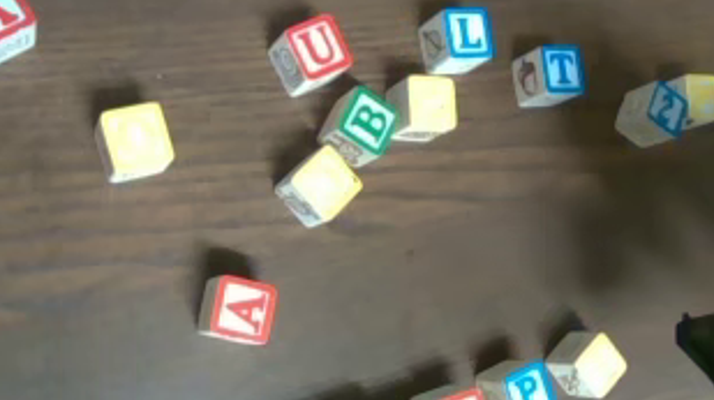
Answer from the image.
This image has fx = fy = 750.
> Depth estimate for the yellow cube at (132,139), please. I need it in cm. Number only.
36.4
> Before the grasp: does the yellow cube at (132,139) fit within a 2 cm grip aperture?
No
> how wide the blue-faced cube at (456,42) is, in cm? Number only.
4.2
